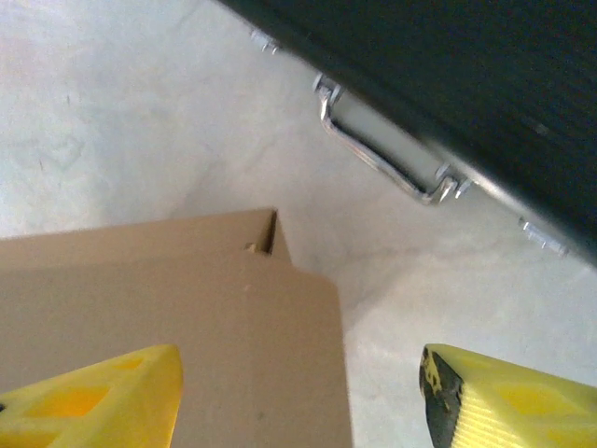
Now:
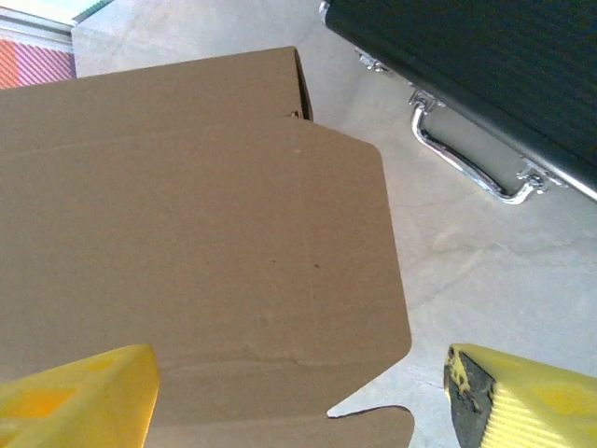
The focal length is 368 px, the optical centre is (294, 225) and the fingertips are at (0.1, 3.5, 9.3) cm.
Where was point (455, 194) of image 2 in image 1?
[371, 192]
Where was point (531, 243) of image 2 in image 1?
[452, 245]
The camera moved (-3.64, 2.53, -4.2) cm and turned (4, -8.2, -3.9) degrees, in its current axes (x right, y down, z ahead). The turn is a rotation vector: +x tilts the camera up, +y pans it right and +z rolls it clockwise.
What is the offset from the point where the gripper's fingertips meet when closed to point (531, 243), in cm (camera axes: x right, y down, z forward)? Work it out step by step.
Match in image 1: (452, 245)
Lens distortion: small
Without the rotation = (452, 245) rotated by (-4, 8.2, 3.9) degrees = (518, 287)
Shift in y = 287 − 243 = 44 px
Pixels from centre = 287 − 225 = 62 px
Depth = (focal length × move down − pixels from centre × move ahead) / shift = (368 × 2.53 − 62 × (-4.2)) / 44 = (931.04 − (-260.4)) / 44 = 1191.44 / 44 = 27.1 cm
Right of the camera ≈ 17.7 cm
Down from the camera ≈ 1.3 cm
From the fingertips = (right, down, depth) − fingertips = (17.7, 1.3, 27.1) − (0.1, 3.5, 9.3) = (17.6, -2.2, 17.8) cm
Would the fingertips close on that exact spot? no
